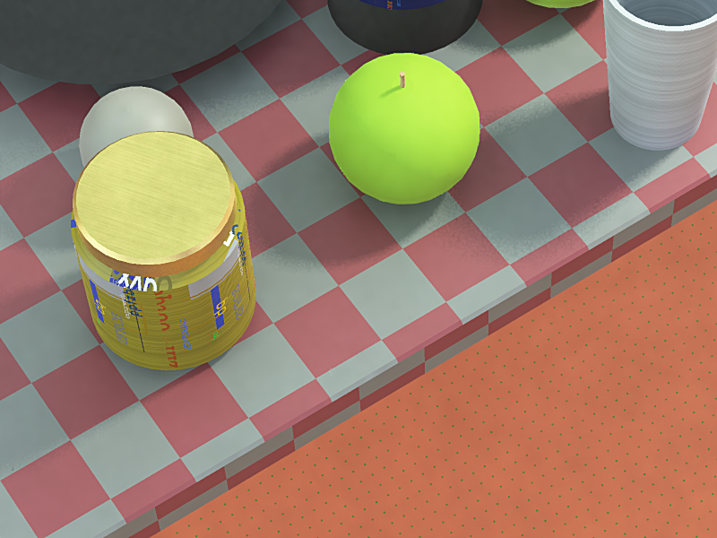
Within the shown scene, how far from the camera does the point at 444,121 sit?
1.19m

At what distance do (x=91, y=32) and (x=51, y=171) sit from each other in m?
0.09

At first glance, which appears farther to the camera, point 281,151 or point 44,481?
point 281,151

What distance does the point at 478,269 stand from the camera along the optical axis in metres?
1.21

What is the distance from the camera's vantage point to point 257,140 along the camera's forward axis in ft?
4.15

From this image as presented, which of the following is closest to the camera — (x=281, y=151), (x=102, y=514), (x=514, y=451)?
(x=102, y=514)

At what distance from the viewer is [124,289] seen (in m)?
1.12

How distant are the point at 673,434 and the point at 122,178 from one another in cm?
88.2

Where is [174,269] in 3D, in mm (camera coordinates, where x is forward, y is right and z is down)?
(1110, -87, 0)

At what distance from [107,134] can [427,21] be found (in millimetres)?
192

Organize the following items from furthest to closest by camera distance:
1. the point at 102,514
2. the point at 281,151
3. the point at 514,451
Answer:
the point at 514,451 > the point at 281,151 > the point at 102,514

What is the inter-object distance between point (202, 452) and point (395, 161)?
176mm

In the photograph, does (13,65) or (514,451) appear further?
(514,451)

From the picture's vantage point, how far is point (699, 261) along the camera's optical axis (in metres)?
2.00

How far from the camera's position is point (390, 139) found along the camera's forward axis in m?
1.18

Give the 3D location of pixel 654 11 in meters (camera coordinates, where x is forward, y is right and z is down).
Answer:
(1.232, 0.156, -0.136)

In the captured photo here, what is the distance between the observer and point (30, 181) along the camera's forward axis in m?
1.25

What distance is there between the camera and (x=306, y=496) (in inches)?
74.47

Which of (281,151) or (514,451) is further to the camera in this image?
(514,451)

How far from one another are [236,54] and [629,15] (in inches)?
9.69

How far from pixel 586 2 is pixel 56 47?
293mm

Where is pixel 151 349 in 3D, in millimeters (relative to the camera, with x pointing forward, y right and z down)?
(1164, -103, 40)

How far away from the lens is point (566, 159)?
4.099ft
